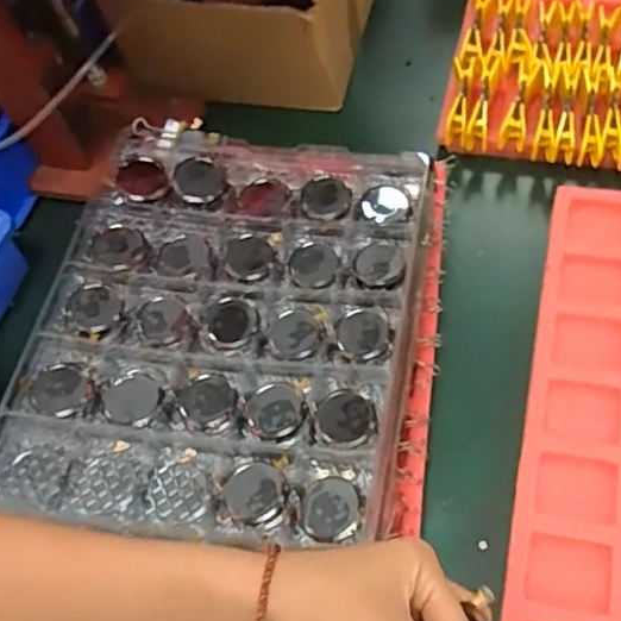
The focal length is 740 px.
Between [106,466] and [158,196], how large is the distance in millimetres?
256

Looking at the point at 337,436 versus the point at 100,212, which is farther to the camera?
the point at 100,212

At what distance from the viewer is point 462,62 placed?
32.68 inches

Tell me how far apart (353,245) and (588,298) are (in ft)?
0.759

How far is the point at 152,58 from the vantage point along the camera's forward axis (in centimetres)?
85.4

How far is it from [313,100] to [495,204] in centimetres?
25.9

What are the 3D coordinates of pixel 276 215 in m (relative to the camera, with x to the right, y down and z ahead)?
(-0.028, -0.085, 0.683)

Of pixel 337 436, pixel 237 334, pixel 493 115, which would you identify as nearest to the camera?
pixel 337 436

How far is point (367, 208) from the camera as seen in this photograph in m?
0.672

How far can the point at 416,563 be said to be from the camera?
32.3 cm

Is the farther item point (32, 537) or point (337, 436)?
point (337, 436)

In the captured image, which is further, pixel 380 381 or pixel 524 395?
pixel 524 395

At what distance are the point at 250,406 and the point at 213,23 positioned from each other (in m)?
0.434

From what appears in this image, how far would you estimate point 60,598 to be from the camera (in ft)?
1.074

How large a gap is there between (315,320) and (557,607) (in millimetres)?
295

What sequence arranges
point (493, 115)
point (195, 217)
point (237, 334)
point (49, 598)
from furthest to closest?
1. point (493, 115)
2. point (195, 217)
3. point (237, 334)
4. point (49, 598)

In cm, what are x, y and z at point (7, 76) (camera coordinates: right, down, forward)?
(-30.8, -24.1, 81.8)

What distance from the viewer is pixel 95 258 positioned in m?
0.685

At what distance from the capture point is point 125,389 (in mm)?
615

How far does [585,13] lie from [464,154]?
0.703 ft

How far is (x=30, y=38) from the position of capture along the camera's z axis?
0.765 meters

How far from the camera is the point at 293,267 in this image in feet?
2.146

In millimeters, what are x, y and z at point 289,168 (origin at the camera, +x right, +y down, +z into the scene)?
(-17, -133, 708)
